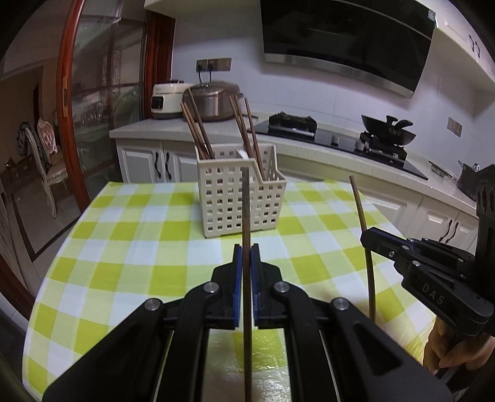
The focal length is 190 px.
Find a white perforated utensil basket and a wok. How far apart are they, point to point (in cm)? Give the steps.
White perforated utensil basket: at (220, 175), depth ≈ 27.4 cm
Wok: at (390, 133), depth ≈ 59.5 cm
Gap across the image ≈ 69.4 cm
Depth gap = 59.5 - 27.4 = 32.1 cm
Straight-line distance = √(gap across the image² + depth gap²) = √(69.4² + 32.1²) = 76.5 cm
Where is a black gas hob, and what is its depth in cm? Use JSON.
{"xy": [389, 155], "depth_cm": 66.5}
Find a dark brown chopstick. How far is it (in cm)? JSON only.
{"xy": [205, 136], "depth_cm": 29.4}
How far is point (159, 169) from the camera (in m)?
0.839
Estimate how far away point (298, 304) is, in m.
0.067
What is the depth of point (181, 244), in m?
0.318
